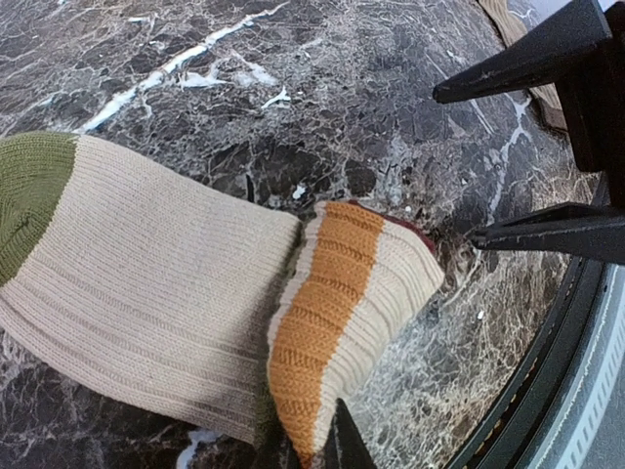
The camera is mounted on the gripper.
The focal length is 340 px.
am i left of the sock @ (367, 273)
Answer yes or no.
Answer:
yes
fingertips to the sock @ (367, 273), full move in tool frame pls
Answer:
0.6 inches right; 1.6 inches up; 0.7 inches forward
